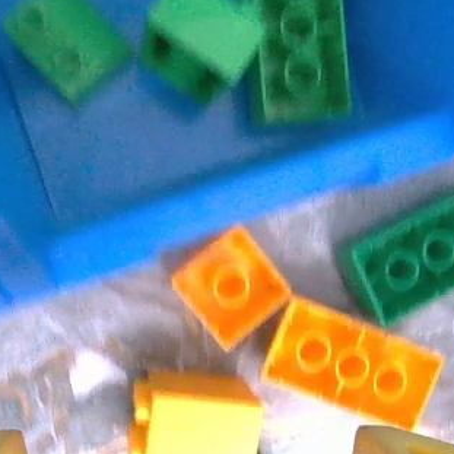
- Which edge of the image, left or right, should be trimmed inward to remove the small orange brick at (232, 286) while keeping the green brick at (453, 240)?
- Left.
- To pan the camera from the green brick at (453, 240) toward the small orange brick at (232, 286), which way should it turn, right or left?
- Left.
